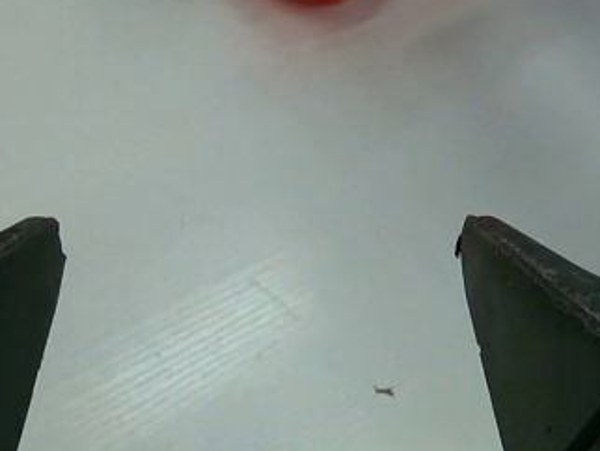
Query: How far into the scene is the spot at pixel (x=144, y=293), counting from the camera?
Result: From where the picture was taken, the spot at pixel (x=144, y=293) is about 39.1 centimetres away.
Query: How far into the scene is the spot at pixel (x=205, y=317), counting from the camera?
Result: From where the picture was taken, the spot at pixel (x=205, y=317) is about 39.8 centimetres away.
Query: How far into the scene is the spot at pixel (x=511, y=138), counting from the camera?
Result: From where the picture was taken, the spot at pixel (x=511, y=138) is about 56.1 centimetres away.
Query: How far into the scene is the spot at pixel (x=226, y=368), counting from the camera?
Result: From where the picture was taken, the spot at pixel (x=226, y=368) is about 39.0 centimetres away.
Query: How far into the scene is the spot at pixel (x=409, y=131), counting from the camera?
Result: From where the picture was taken, the spot at pixel (x=409, y=131) is about 52.3 centimetres away.
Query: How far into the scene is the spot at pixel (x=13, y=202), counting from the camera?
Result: From where the picture was taken, the spot at pixel (x=13, y=202) is about 38.7 centimetres away.
